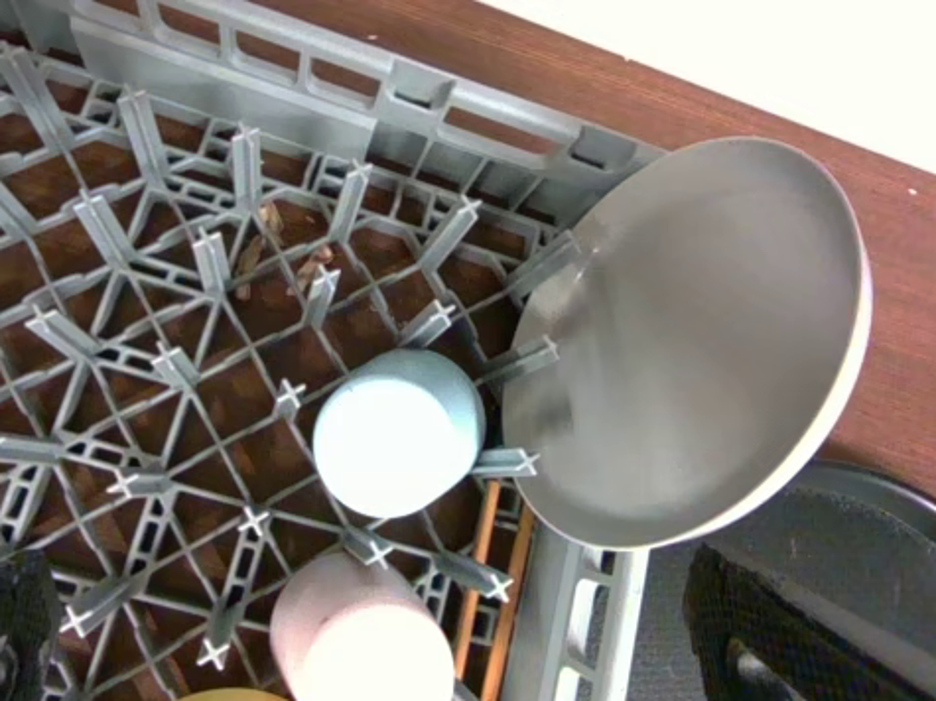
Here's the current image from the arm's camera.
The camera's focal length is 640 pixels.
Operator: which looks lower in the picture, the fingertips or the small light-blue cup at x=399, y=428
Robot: the fingertips
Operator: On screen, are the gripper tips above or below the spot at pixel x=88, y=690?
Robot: above
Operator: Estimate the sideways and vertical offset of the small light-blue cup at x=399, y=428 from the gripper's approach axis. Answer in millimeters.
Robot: 10 millimetres right; 65 millimetres down
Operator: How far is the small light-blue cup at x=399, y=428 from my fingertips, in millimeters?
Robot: 159 millimetres
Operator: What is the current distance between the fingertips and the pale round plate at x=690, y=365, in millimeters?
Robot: 223 millimetres
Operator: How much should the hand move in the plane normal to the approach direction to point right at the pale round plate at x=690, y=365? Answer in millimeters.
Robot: 134 millimetres right; 51 millimetres down
